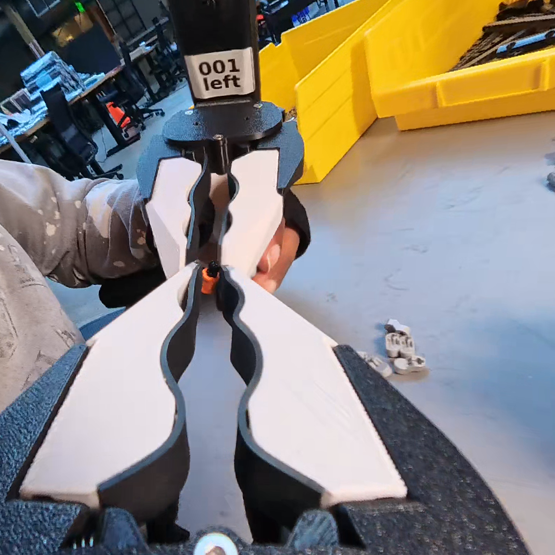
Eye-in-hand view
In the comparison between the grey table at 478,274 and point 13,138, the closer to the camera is the grey table at 478,274.
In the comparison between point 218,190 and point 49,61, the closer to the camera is point 218,190.
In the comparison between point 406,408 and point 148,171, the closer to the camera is point 406,408.
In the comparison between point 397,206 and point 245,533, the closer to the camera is point 245,533.
